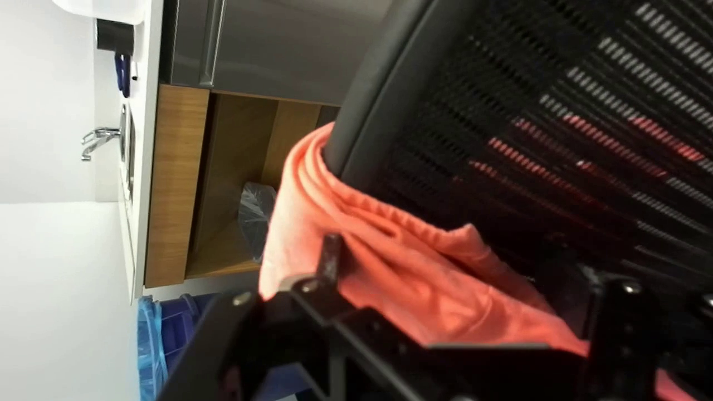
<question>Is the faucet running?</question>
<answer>No, no water is seen coming from the faucet.</answer>
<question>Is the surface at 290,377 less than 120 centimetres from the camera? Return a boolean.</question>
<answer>false</answer>
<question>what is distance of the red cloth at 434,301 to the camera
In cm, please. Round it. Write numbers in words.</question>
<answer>fifteen centimetres</answer>
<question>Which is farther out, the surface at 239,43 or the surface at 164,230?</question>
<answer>the surface at 164,230</answer>
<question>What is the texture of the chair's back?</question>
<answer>Black mesh with small holes</answer>
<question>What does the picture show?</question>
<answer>A sideways view of a coral-orange cloth draped on a black mesh chair, with a black gripper in front and a counter with a sink behind.</answer>
